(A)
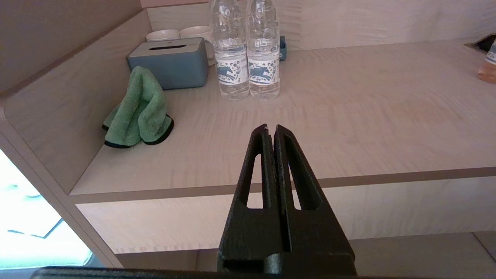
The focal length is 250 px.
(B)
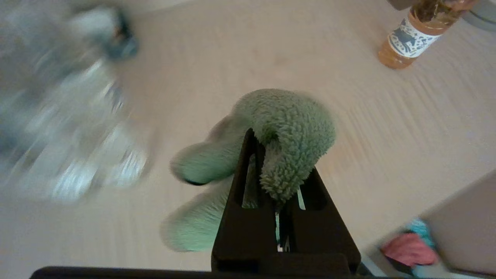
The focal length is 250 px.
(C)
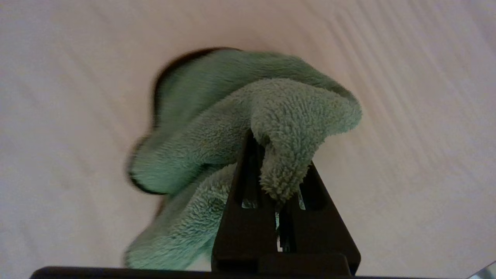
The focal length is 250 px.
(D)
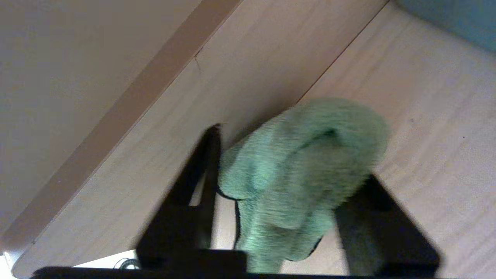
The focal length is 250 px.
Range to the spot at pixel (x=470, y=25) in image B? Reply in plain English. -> The spot at pixel (x=470, y=25) in image B is at a depth of 52.4 centimeters.
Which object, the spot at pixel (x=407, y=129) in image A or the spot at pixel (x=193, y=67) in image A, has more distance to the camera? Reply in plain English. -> For the spot at pixel (x=407, y=129) in image A versus the spot at pixel (x=193, y=67) in image A, the deeper object is the spot at pixel (x=193, y=67) in image A.
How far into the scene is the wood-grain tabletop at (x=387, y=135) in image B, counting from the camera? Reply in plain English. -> The wood-grain tabletop at (x=387, y=135) in image B has a depth from the camera of 41.8 centimeters.
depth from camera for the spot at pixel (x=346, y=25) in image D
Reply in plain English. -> Seen from the camera, the spot at pixel (x=346, y=25) in image D lies at a depth of 20.7 centimeters.
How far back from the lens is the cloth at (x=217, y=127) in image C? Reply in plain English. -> The distance between the lens and the cloth at (x=217, y=127) in image C is 14.3 centimeters.
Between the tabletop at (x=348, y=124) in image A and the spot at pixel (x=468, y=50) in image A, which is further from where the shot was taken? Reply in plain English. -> Between the tabletop at (x=348, y=124) in image A and the spot at pixel (x=468, y=50) in image A, the one that lies farther from the camera is the spot at pixel (x=468, y=50) in image A.
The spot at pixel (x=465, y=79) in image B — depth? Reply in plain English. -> The camera is separated from the spot at pixel (x=465, y=79) in image B by 47.5 centimeters.
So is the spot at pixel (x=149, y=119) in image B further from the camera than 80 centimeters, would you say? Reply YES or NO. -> NO
